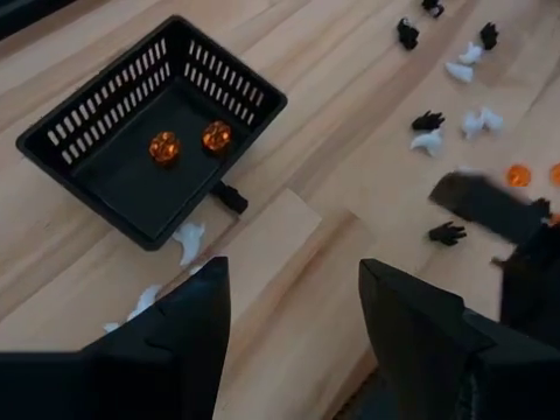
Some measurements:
Question: From the gripper camera's point of view, where exactly is the white ghost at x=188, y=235? Please answer with x, y, z in cm using the axes x forward, y right, z down.
Answer: (28.8, -6.2, 1.6)

Question: Tell me the x, y, z offset in cm from the gripper's fingertips to the orange rounded decoration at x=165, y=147, along camera axes x forward, y right, z down.
Answer: (18.7, -9.2, -7.1)

